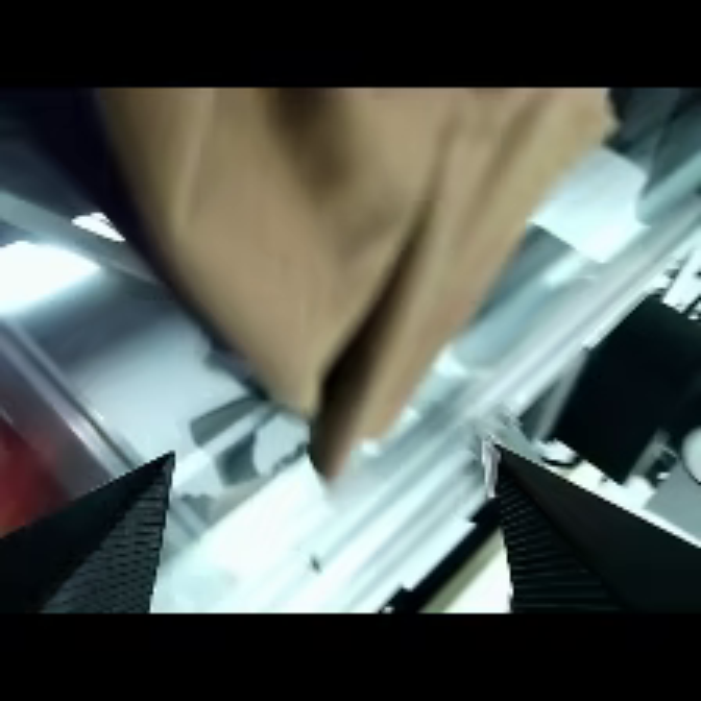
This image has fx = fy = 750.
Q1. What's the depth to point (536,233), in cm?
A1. 39.9 cm from the camera.

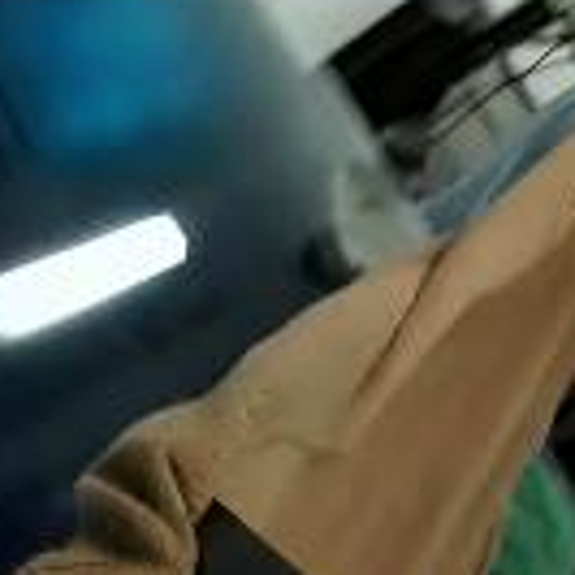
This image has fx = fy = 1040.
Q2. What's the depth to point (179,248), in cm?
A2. 80.4 cm from the camera.

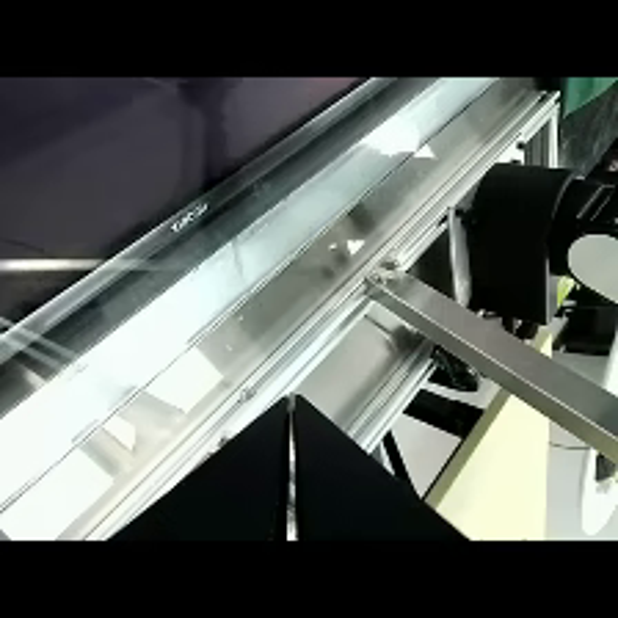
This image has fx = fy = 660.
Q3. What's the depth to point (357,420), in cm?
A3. 55.0 cm from the camera.

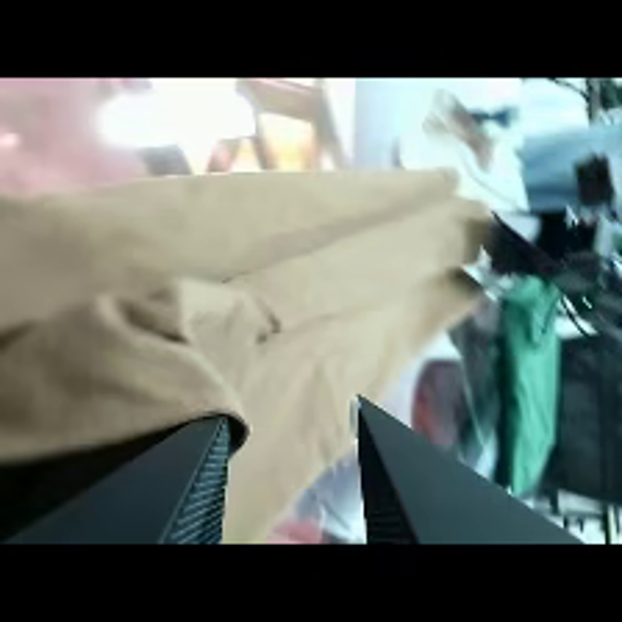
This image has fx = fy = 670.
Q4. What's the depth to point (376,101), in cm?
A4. 54.7 cm from the camera.

